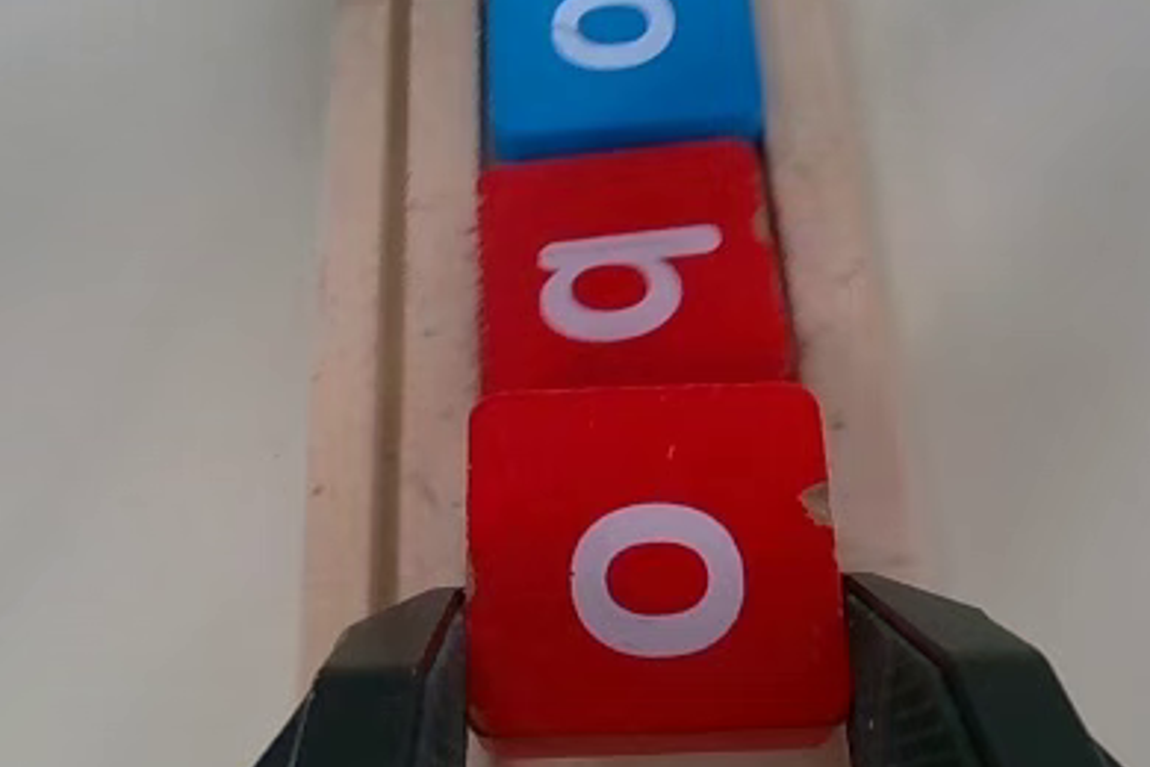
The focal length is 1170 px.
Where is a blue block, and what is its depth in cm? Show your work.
Pixel: (623, 45)
Edge pixels: (489, 50), (750, 25)
Size in pixels = √((750 − 489)² + (50 − 25)²) = 262 px
Physical size ≈ 2.9 cm
Distance = focal length × physical size ÷ size in pixels = 1170 × 2.9 ÷ 262 = 13.0 cm
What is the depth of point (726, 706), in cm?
9.2
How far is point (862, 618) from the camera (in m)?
0.09
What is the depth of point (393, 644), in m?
0.09
